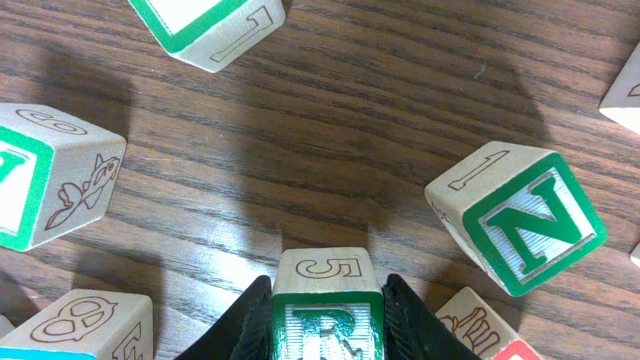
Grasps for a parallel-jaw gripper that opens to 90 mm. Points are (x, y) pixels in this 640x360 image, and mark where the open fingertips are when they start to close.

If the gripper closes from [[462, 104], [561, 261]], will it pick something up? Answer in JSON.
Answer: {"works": true}

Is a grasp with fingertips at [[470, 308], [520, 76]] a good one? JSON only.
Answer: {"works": false, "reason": "blocked"}

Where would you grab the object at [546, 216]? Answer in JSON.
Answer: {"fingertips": [[402, 236], [579, 174]]}

